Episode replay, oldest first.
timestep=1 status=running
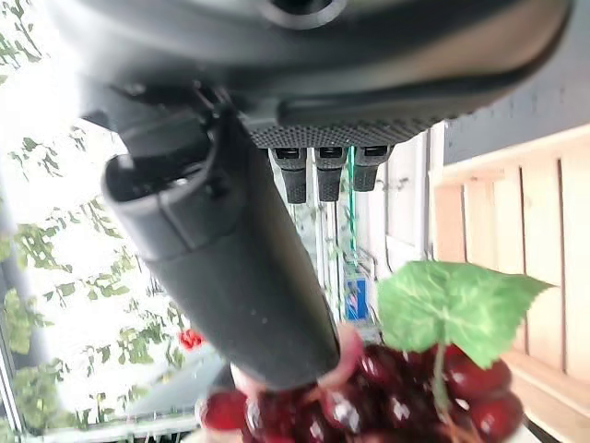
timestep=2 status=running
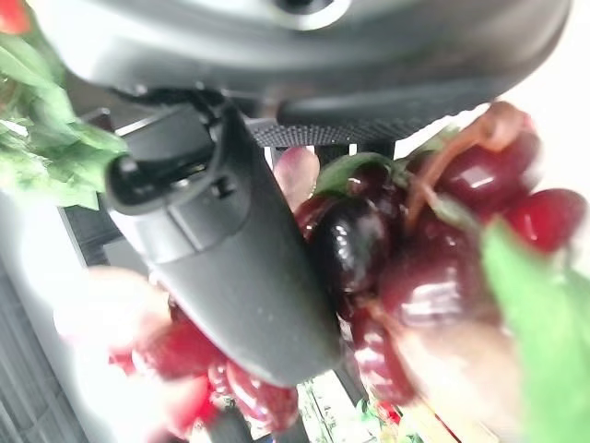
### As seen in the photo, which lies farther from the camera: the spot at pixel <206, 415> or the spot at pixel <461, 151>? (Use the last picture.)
The spot at pixel <206, 415>

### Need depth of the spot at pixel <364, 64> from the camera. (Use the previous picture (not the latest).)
~4.5 centimeters

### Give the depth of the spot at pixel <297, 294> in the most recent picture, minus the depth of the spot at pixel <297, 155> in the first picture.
-6.4 centimeters

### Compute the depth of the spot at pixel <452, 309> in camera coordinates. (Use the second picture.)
~6.8 centimeters

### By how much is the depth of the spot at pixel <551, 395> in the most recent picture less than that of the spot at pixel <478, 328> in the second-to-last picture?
6.2 centimeters

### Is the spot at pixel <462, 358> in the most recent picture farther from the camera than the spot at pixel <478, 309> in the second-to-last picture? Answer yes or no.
No

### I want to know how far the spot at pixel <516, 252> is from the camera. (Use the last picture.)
~6.8 centimeters

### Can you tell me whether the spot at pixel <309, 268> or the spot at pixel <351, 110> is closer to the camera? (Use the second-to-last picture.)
The spot at pixel <351, 110>

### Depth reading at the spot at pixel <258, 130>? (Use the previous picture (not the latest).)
~6.8 centimeters

